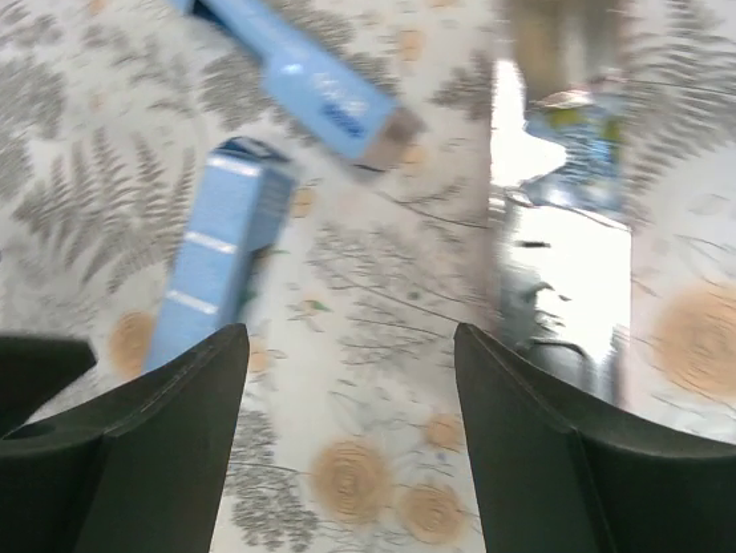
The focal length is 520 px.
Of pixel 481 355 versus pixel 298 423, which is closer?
pixel 481 355

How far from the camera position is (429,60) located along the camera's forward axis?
0.259m

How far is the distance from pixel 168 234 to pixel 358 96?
0.145 metres

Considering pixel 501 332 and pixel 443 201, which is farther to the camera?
pixel 443 201

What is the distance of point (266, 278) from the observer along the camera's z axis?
278 millimetres

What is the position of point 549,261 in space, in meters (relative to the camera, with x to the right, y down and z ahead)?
(0.068, -0.006, 0.196)

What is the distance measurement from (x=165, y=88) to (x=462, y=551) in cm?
29.8

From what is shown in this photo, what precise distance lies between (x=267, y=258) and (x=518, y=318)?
0.139m

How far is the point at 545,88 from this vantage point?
20.1cm

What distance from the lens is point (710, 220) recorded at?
21.7 cm

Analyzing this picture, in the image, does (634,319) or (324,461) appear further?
(324,461)

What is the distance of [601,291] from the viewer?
19.0 cm

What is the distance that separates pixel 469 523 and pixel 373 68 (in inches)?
8.86

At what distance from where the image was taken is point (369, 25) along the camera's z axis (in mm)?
270

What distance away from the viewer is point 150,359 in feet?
0.832

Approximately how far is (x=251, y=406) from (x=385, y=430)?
7.4 centimetres

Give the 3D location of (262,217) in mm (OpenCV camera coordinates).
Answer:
(-51, -29, 252)

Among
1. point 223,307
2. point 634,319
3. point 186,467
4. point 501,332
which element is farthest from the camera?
point 223,307

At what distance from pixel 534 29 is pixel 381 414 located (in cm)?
18.0

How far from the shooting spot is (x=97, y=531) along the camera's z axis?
0.215 ft

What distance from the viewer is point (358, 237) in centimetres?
26.4

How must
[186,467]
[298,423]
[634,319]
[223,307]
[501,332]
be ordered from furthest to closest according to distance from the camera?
[298,423] > [223,307] > [634,319] > [501,332] > [186,467]

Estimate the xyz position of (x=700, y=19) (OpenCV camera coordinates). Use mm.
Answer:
(142, -110, 223)
